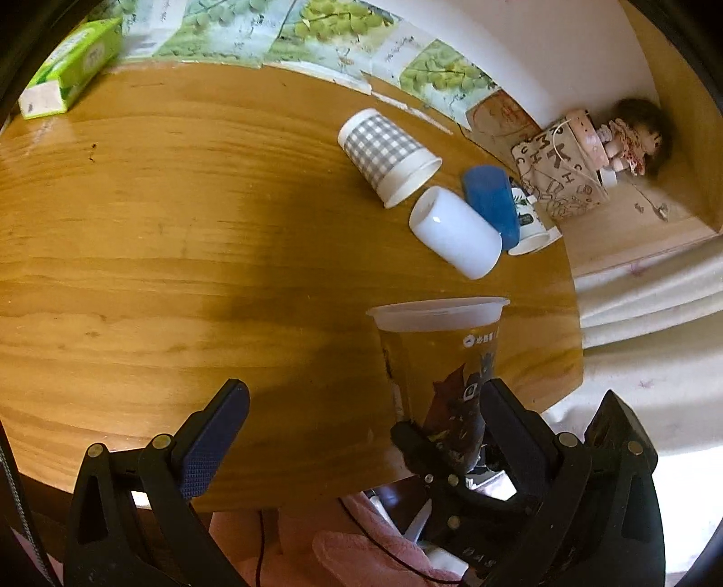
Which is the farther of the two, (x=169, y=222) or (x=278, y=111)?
(x=278, y=111)

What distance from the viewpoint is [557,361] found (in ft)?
1.35

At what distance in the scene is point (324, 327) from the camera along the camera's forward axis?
0.21 meters

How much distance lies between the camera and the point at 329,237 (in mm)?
228

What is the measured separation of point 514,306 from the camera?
1.152ft

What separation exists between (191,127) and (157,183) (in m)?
0.07

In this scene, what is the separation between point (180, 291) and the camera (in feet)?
0.53

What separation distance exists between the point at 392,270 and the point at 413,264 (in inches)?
1.10

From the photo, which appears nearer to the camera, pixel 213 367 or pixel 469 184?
pixel 213 367

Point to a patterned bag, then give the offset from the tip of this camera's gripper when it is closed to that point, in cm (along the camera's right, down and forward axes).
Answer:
[558, 171], offset (38.1, -28.7, 26.4)

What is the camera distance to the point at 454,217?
0.24 meters

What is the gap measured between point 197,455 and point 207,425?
0.039 ft

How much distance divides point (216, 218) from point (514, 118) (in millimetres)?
566

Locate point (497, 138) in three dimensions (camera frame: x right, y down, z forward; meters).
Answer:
(0.289, -0.347, 0.467)

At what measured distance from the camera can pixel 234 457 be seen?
15.7 cm

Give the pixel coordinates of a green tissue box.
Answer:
(68, 69)

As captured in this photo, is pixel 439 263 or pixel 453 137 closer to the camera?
pixel 439 263

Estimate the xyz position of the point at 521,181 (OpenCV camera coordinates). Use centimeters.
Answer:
(33.6, -25.3, 47.6)

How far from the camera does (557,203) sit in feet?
1.54
